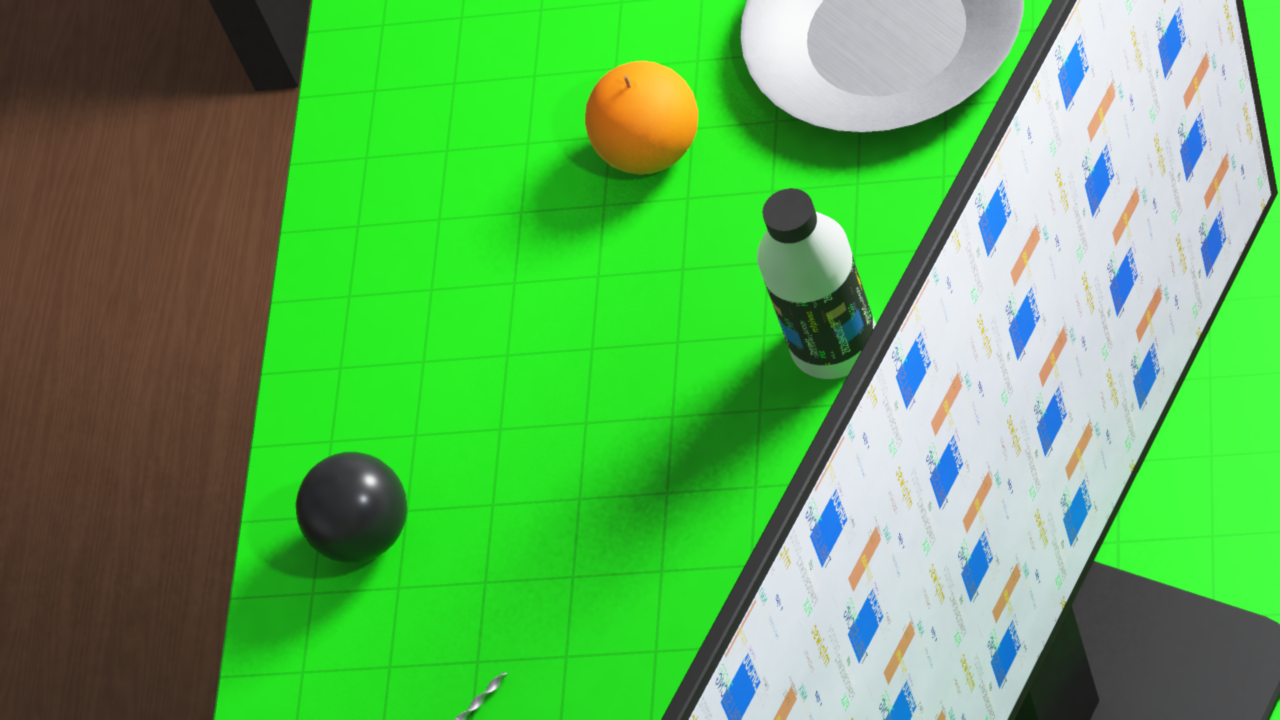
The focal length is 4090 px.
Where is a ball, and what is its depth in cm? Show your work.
Location: (351, 507)
Edge pixels: (347, 452), (355, 562)
Apparent size = sqrt((355 - 347)^2 + (562 - 452)^2) = 110 px
Real size: about 6.5 cm
Depth = focal length * real size / apparent size = 4090 * 6.5 / 110 = 241.7 cm
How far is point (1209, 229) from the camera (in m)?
2.191
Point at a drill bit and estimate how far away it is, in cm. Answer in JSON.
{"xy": [481, 697], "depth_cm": 238.3}
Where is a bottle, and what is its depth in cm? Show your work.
Location: (813, 285)
Edge pixels: (770, 297), (856, 268)
Apparent size = sqrt((856 - 770)^2 + (297 - 268)^2) = 91 px
Real size: about 5.3 cm
Depth = focal length * real size / apparent size = 4090 * 5.3 / 91 = 238.2 cm
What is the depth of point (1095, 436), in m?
2.122
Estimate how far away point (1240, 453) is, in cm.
236.0
